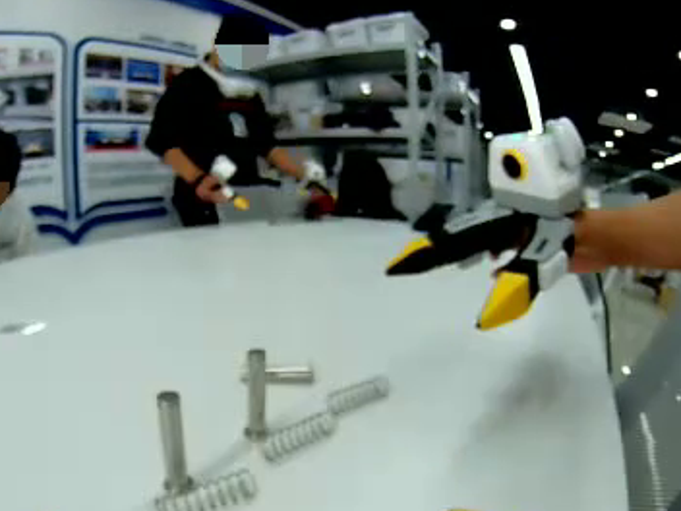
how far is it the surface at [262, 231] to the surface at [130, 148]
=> Roughly 151.1cm.
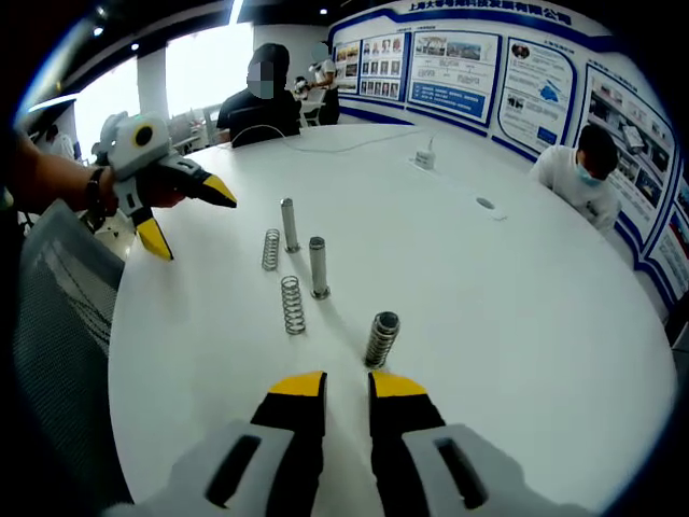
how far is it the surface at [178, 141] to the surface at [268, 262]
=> Roughly 436.9cm.
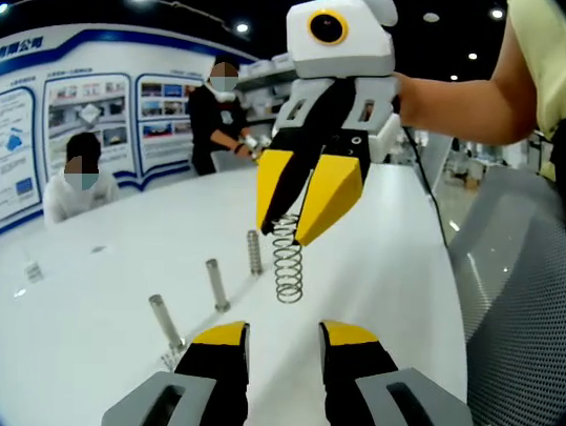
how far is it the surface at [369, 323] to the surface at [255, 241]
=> Roughly 15.9cm.
